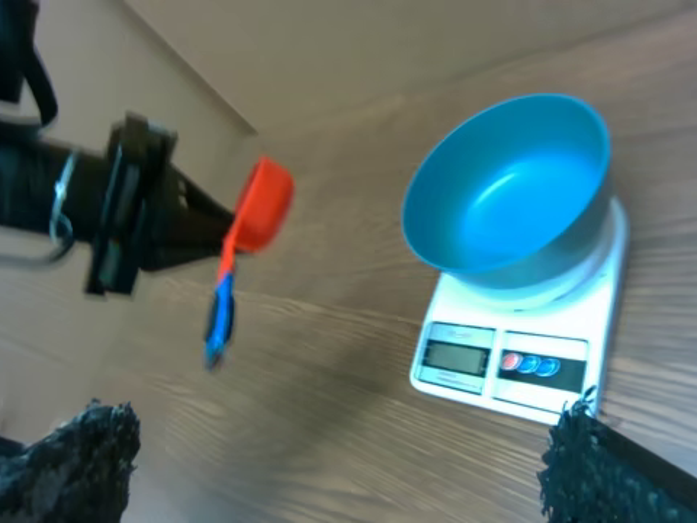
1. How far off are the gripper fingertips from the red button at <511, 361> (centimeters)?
30.2 centimeters.
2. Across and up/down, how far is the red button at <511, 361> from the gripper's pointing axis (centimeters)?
12.6 centimeters right, 15.2 centimeters down.
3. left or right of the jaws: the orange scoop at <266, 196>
Left.
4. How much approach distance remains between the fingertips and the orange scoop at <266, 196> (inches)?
8.1 inches.
